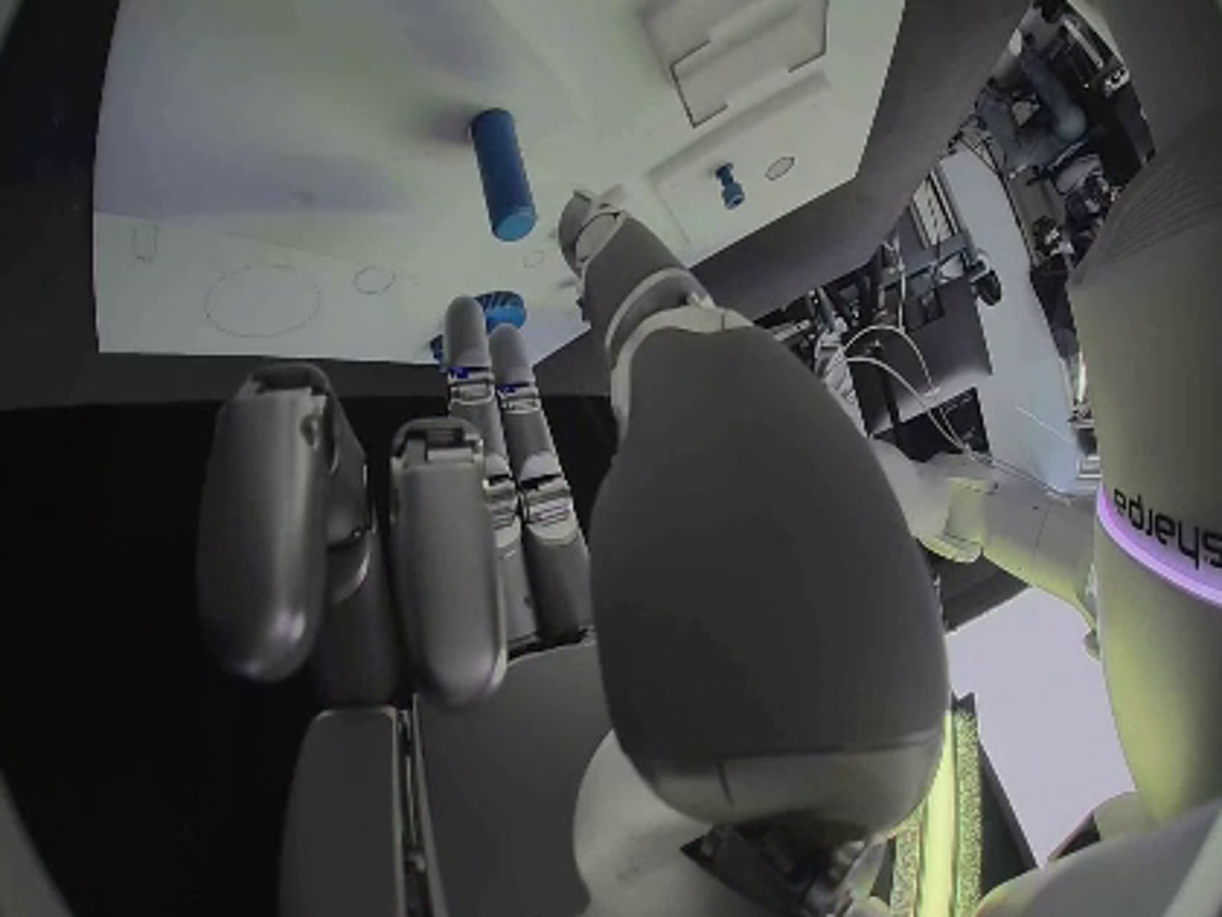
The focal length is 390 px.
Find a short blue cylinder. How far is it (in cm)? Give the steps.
Location: (493, 135)
Endpoints: (489, 112), (517, 237)
Span in the image = √((517 - 489)² + (237 - 112)²) = 128 px
Actual span ≈ 4.2 cm
Distance from the camera = focal length · actual span / span in the image = 390 · 4.2 / 128 = 12.8 cm
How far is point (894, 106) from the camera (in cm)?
20.7
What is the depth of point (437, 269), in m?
0.208
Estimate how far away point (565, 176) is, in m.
0.183
